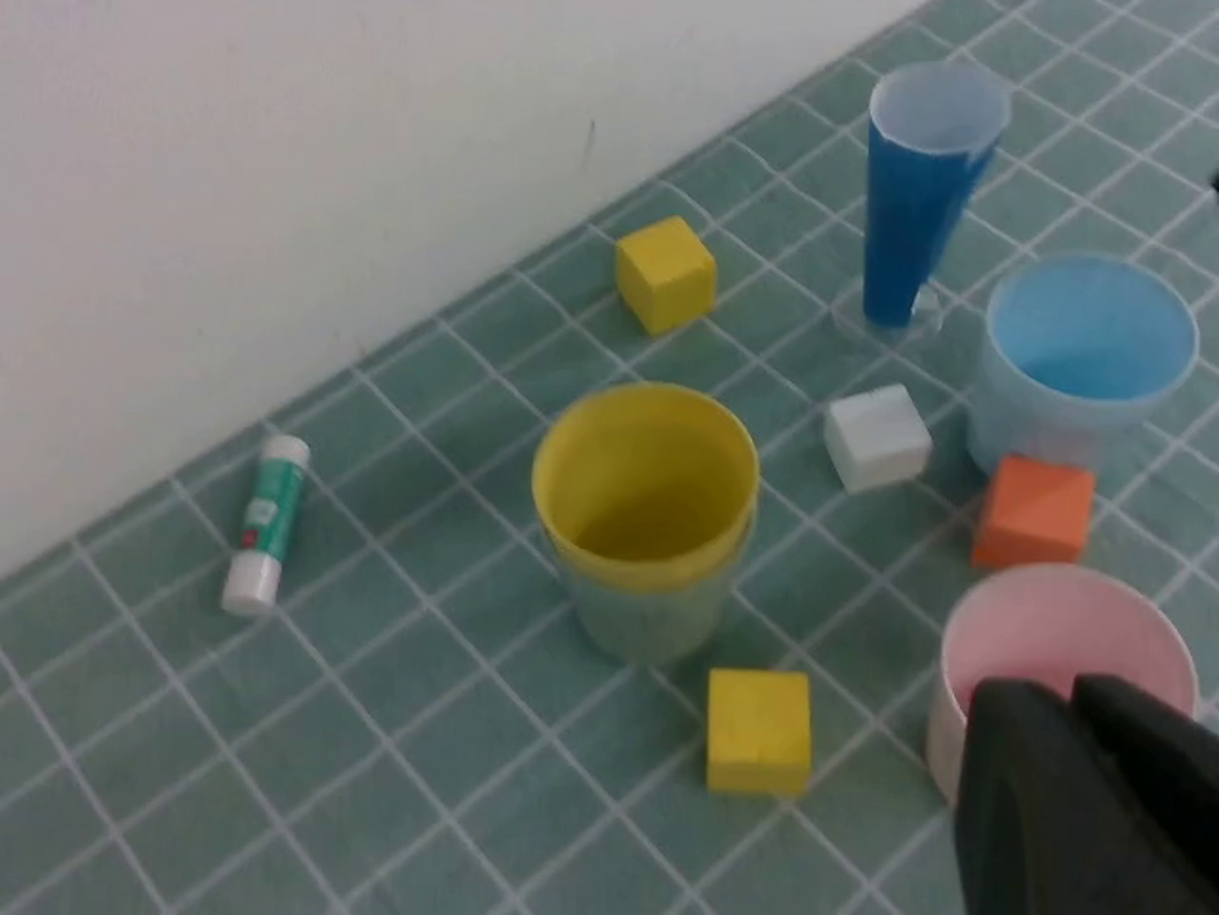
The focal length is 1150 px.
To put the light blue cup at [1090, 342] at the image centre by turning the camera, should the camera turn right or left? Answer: Right.
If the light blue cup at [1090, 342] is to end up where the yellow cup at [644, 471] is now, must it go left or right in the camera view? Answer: Left.
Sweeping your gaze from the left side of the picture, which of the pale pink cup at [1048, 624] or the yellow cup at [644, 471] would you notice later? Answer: The pale pink cup.
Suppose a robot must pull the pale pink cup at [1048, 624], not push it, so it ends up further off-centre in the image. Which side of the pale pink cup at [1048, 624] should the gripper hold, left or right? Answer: Right.
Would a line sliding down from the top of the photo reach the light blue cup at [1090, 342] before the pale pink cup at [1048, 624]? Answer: Yes.
